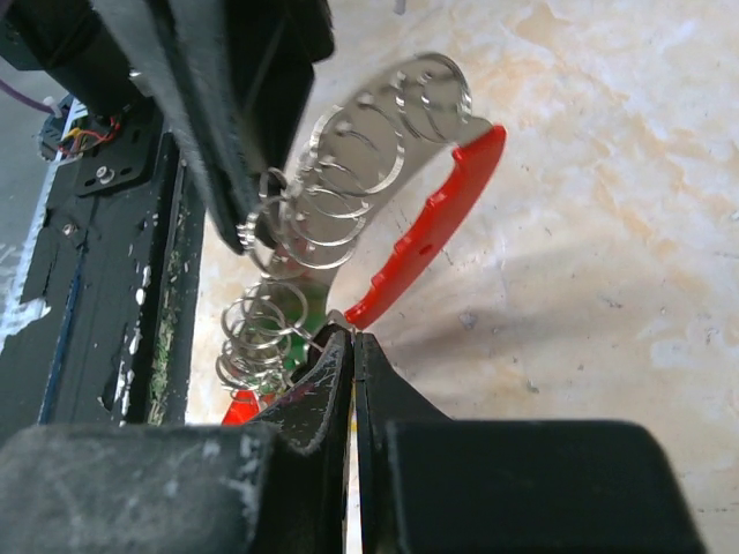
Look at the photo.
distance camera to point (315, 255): 13.4 centimeters
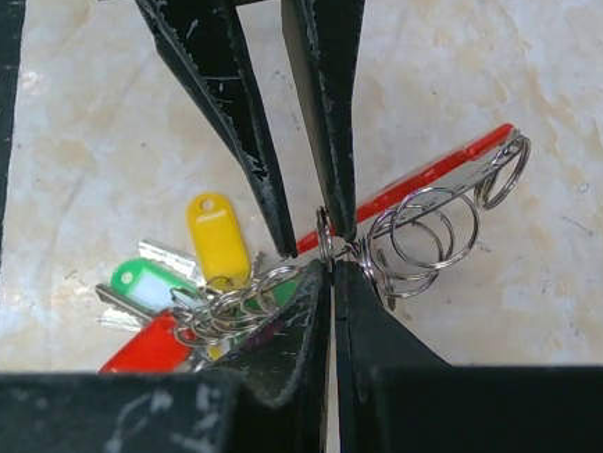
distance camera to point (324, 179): 14.4 centimeters
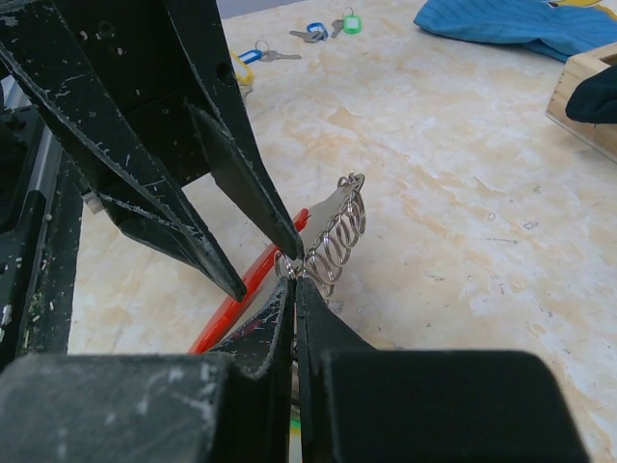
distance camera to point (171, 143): 17.7 centimeters
